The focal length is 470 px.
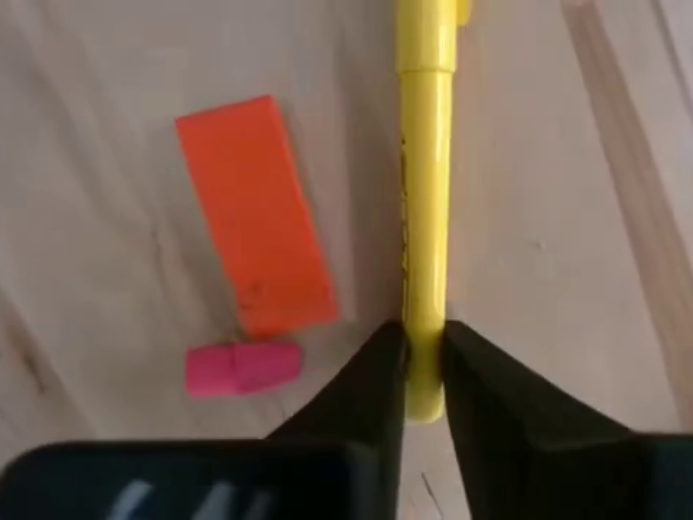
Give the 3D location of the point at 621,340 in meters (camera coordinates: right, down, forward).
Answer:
(0.063, 0.018, 0.102)

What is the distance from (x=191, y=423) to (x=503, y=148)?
0.299 feet

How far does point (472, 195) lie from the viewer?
95 mm

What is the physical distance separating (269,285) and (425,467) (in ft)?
0.189

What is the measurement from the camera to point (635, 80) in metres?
0.089

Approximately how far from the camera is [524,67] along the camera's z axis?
0.292 feet

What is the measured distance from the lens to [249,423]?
0.108 m

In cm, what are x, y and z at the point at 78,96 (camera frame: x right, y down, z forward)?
(-5.1, -3.1, 9.2)

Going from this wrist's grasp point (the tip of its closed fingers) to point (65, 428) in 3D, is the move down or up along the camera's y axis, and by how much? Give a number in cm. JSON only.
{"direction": "down", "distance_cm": 1.9}

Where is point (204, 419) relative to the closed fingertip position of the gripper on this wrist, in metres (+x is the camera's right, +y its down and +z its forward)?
(-0.051, 0.018, 0.000)

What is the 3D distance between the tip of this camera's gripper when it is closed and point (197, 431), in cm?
5.7

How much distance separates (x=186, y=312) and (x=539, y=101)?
85mm

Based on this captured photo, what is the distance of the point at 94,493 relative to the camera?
0.037 metres

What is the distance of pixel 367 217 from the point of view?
9.7cm

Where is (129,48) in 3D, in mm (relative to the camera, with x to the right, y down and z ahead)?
(-40, -39, 90)

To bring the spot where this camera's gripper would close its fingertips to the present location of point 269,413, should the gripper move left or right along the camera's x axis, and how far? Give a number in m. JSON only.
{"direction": "left", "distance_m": 0.037}

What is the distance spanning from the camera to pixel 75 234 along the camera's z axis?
0.099 m

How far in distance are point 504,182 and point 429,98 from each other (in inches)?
1.01

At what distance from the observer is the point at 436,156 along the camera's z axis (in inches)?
3.29

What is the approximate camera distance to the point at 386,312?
0.100 m

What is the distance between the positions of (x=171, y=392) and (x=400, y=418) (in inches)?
2.14

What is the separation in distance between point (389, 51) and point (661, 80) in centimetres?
5.6
